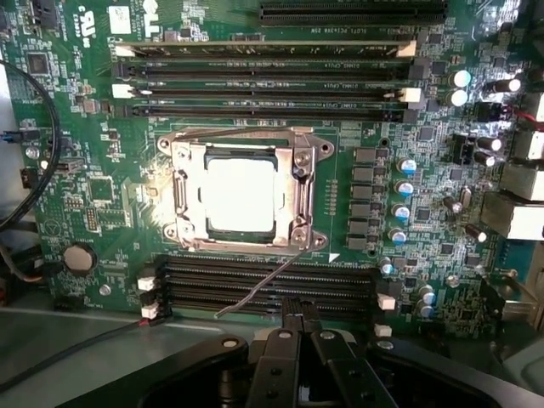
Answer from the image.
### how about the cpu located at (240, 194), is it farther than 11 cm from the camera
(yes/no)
Yes

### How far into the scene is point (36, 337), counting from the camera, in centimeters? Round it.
I'd say 21 cm.

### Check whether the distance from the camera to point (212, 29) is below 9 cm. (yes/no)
No

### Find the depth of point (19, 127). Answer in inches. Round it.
Looks like 8 in.

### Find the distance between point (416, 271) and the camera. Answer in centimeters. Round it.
Close to 20 cm.

